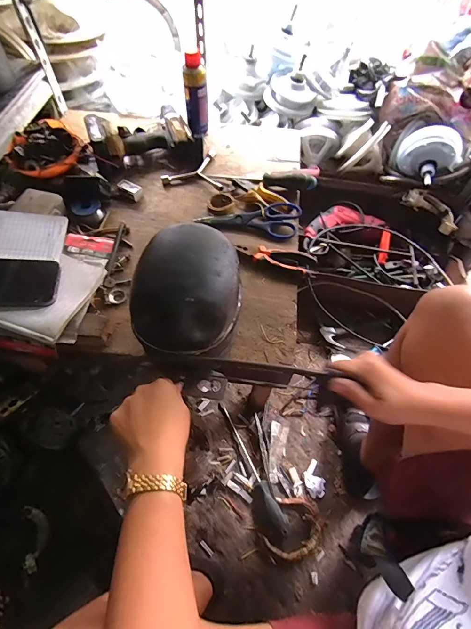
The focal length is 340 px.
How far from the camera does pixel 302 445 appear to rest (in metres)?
0.778

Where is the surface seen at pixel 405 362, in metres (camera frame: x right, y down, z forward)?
(0.249, 0.070, 0.489)

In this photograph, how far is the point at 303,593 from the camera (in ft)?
2.096

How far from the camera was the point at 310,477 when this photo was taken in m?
0.729

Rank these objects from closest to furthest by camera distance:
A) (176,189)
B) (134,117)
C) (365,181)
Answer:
(176,189)
(134,117)
(365,181)

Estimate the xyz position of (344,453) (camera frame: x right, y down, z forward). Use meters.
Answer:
(0.251, 0.320, 0.772)

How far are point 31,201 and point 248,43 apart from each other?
77.3cm

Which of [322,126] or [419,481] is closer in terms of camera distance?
[419,481]

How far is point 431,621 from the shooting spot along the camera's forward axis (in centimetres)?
23.6

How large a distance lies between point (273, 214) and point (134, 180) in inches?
12.50

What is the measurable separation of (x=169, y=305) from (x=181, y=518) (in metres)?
0.216

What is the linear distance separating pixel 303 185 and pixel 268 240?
167mm

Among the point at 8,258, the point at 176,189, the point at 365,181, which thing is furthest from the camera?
the point at 365,181

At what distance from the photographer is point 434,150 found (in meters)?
0.848

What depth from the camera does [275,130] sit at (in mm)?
881

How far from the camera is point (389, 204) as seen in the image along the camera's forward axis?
38.12 inches

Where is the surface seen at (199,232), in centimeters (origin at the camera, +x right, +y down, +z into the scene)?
(-4.6, -10.5, 43.3)

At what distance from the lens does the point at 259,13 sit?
935mm

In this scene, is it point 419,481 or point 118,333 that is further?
point 118,333

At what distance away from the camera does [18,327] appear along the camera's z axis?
1.615ft

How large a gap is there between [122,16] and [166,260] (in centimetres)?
99.5

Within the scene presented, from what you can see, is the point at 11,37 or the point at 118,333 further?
the point at 11,37

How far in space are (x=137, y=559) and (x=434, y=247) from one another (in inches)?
39.78
